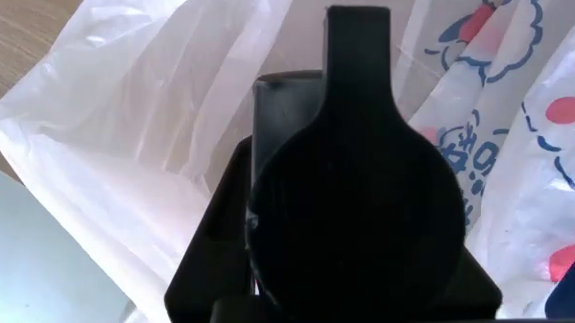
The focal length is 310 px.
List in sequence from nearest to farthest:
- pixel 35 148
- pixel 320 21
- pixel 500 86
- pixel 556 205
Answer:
pixel 556 205
pixel 35 148
pixel 500 86
pixel 320 21

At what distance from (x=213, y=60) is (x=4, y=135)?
0.118 meters

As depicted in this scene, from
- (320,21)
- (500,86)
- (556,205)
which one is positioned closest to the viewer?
(556,205)

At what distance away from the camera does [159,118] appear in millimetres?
202

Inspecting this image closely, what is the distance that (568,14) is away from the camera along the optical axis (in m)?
0.153

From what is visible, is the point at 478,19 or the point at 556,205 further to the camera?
the point at 478,19

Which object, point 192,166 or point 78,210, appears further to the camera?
point 192,166

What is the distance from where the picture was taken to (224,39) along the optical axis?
0.201 metres

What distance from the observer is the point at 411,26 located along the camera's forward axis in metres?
0.205

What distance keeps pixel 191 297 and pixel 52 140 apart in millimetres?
138

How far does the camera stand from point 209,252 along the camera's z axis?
0.079m

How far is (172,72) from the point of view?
19.7cm

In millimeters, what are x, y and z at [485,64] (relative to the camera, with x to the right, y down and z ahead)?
(118, -58, 189)

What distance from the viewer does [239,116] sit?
0.727 feet

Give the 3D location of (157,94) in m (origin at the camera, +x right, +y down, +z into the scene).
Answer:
(-0.083, -0.043, 0.197)

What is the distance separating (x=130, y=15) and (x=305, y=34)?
0.353 feet

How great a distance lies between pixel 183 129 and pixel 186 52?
51 millimetres

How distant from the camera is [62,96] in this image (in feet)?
0.532

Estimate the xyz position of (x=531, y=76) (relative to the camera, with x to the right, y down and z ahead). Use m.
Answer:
(0.124, -0.044, 0.161)

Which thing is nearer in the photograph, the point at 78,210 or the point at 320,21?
the point at 78,210

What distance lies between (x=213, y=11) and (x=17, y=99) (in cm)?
11.3

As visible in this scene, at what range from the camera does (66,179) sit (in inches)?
6.07
